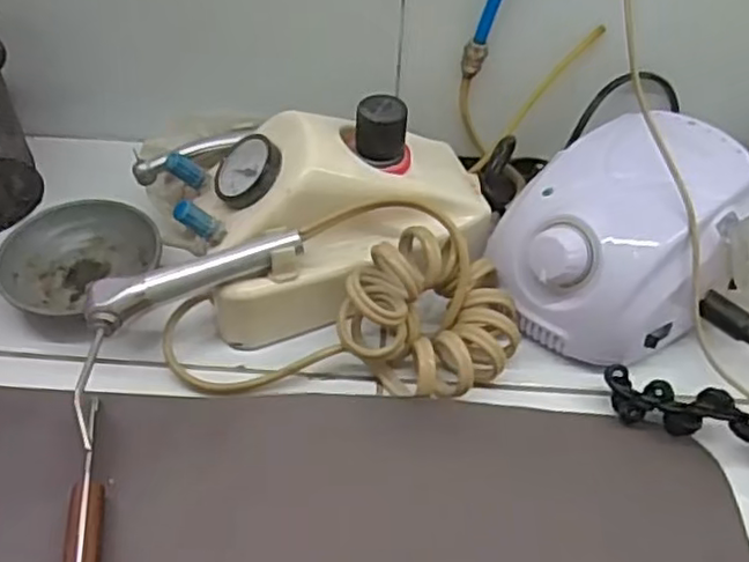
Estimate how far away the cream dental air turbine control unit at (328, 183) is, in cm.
41.4
